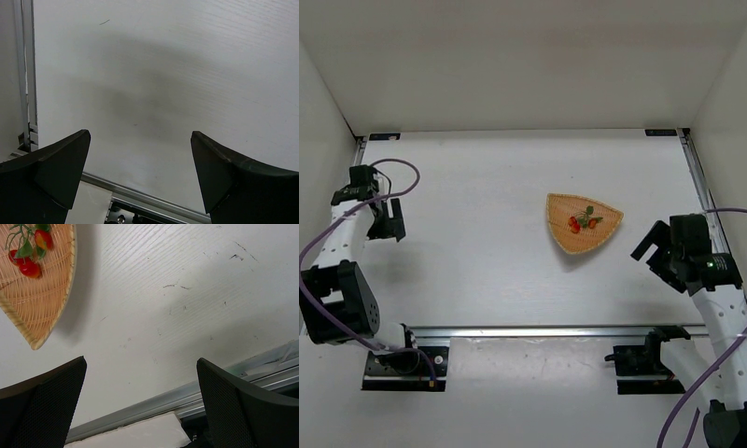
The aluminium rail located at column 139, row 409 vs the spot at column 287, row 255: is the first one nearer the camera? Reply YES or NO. NO.
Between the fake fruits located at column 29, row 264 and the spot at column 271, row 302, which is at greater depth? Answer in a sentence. The fake fruits located at column 29, row 264, it's more distant.
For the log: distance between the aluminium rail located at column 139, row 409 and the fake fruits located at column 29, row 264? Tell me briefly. Estimated: 11.6 inches.
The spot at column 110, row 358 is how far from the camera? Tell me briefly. Maybe 12.5 inches.
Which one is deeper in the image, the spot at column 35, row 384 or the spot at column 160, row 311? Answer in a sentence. The spot at column 160, row 311 is farther.
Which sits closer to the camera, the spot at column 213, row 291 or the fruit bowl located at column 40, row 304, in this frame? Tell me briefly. the spot at column 213, row 291
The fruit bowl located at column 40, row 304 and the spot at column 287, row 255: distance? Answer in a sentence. My estimate is 13.3 inches.
